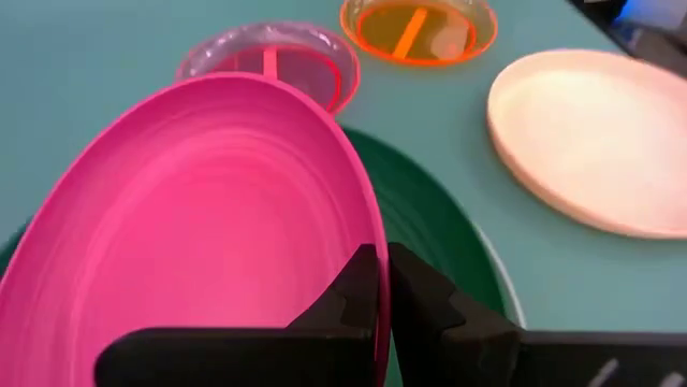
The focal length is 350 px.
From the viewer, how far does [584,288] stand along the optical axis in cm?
20.2

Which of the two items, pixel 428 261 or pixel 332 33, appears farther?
pixel 332 33

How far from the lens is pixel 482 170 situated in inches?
9.88

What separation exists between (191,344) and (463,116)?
282 millimetres

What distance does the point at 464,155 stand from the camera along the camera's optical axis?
259 mm

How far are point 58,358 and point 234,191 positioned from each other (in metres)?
0.101

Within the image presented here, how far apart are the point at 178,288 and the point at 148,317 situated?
17 millimetres

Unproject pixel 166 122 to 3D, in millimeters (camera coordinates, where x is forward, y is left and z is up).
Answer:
(158, 82, 34)

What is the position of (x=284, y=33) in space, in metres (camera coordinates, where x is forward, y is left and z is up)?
(0.332, 0.059, 0.157)

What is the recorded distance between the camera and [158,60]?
1.039ft

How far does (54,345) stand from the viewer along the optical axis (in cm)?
14.6

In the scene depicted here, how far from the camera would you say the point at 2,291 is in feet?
0.461

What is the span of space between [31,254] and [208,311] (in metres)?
0.085

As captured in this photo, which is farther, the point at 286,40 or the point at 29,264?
the point at 286,40

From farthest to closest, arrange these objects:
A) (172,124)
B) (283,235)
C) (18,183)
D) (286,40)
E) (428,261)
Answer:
(286,40) > (18,183) > (428,261) > (172,124) > (283,235)

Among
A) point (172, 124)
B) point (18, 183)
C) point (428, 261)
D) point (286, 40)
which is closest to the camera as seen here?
point (172, 124)

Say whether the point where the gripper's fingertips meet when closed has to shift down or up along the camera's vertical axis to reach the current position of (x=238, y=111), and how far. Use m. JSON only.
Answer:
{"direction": "up", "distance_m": 0.056}

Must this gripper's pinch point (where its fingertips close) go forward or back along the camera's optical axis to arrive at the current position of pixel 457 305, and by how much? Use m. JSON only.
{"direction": "back", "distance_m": 0.043}

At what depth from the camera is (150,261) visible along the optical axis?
0.153 m

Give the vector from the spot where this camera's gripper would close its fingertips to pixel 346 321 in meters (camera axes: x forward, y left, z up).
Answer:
(-0.050, 0.010, -0.002)

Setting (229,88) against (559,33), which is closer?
(229,88)

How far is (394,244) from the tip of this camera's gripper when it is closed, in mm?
8

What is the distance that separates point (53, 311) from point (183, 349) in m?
0.163

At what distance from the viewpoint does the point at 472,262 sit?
18.2cm

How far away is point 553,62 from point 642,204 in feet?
0.480

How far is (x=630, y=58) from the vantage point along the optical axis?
308 millimetres

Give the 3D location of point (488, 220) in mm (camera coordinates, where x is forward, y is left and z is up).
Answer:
(226, -93, -16)
